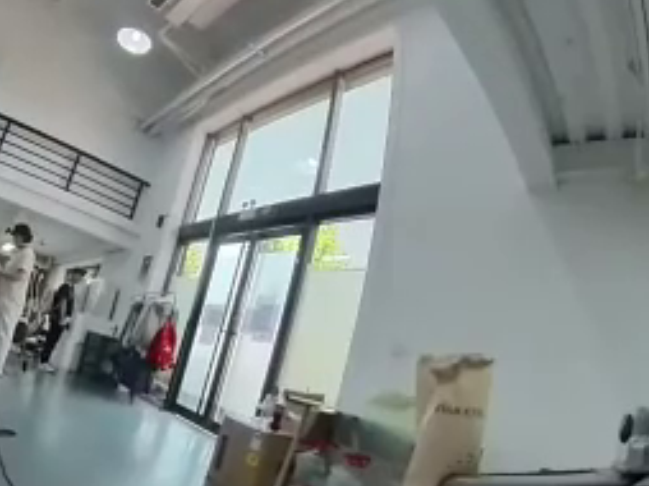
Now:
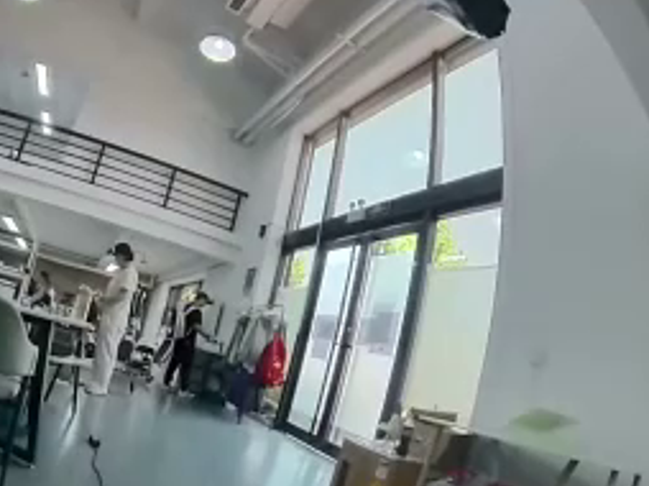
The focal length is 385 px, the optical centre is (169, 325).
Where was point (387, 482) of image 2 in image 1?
[260, 453]
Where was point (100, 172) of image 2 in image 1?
[4, 149]
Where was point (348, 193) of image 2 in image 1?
[242, 192]
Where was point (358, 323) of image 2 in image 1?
[243, 313]
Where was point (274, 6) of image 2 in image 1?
[194, 7]
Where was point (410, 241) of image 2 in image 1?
[294, 241]
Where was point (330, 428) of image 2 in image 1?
[214, 408]
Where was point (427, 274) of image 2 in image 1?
[307, 272]
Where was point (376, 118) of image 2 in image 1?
[276, 125]
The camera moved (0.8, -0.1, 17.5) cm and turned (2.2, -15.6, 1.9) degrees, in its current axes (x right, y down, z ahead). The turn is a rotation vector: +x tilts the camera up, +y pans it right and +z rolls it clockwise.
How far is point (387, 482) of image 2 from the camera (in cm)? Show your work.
Match in image 1: (260, 453)
Lens distortion: too large to triangulate
Depth by eye: about 188.5 cm
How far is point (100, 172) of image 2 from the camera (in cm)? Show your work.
Match in image 1: (4, 149)
Lens distortion: too large to triangulate
Depth by eye: about 613.4 cm
